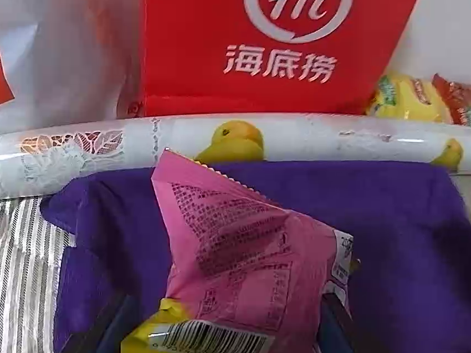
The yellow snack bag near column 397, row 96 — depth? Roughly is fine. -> 35 centimetres
